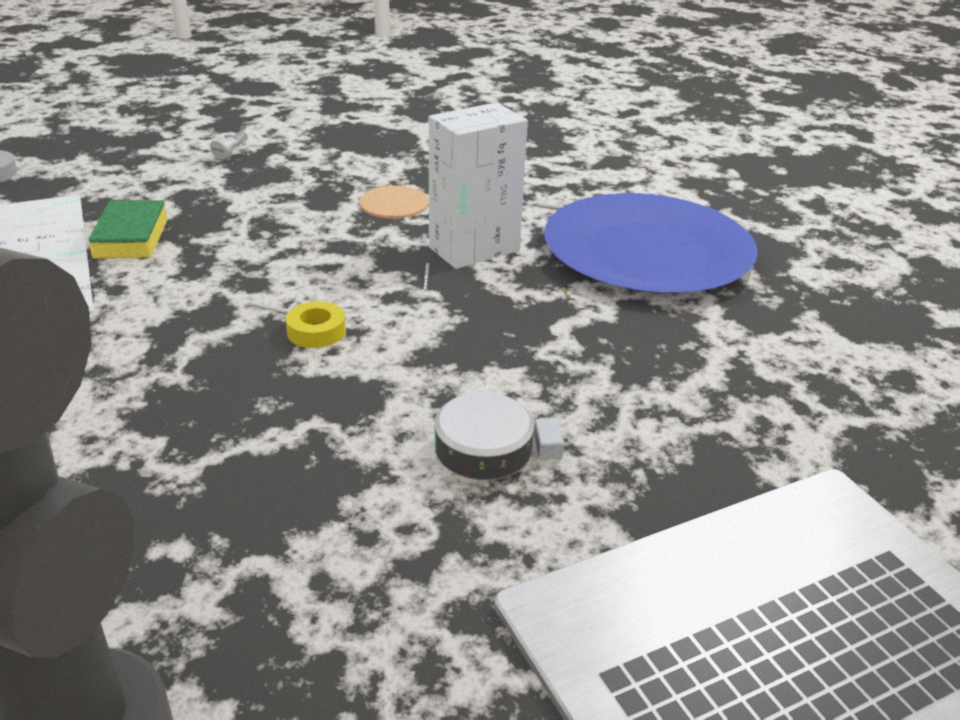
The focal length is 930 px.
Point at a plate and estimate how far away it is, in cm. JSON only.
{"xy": [650, 242], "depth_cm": 113.5}
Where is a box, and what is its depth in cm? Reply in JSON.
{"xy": [476, 183], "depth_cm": 102.8}
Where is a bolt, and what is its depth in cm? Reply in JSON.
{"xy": [226, 146], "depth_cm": 129.4}
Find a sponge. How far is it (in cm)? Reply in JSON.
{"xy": [128, 229], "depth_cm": 107.6}
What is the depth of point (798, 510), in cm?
74.7
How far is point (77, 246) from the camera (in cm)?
109.3
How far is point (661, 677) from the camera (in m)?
0.614
